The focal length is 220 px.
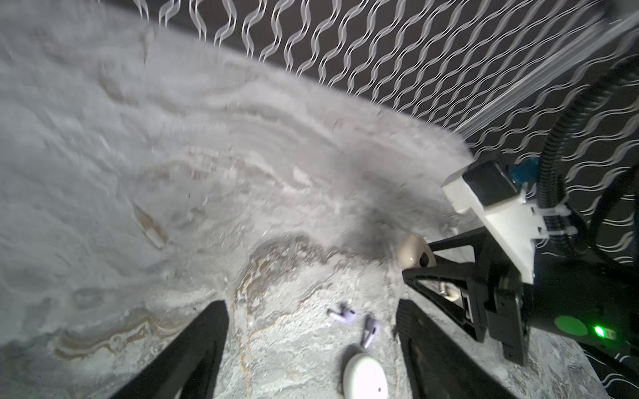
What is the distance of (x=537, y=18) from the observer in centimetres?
49.9

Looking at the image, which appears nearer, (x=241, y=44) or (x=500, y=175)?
(x=500, y=175)

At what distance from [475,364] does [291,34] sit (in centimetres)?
48.5

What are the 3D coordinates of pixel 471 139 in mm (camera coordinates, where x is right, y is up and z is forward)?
(552, 154, 783)

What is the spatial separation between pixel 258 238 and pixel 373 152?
0.971 ft

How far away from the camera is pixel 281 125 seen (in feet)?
1.183

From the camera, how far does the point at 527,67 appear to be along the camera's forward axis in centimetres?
61.5

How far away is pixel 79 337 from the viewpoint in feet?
0.528

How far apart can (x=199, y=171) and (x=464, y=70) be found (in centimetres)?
66.8

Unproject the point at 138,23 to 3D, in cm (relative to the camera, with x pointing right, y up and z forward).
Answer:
(-24.9, 21.5, 31.6)

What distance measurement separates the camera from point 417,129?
1.992ft

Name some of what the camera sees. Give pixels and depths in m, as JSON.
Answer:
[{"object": "white case", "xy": [365, 378], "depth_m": 0.226}]

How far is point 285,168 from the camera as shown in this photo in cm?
32.4

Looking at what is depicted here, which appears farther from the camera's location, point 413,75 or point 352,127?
point 413,75

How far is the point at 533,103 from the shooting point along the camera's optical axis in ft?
2.120

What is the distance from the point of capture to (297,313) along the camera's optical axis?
241 millimetres

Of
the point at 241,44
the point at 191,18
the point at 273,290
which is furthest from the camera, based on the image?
the point at 241,44

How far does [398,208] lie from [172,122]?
37.1 cm
